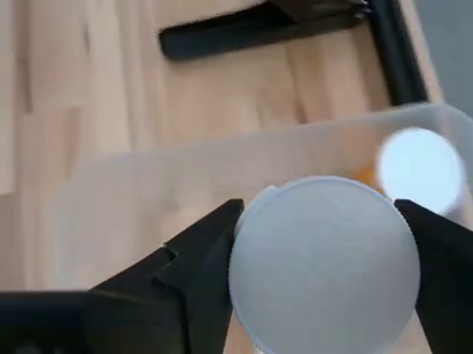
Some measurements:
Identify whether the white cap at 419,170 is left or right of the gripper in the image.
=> Right.
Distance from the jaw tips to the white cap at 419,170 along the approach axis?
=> 70 millimetres.
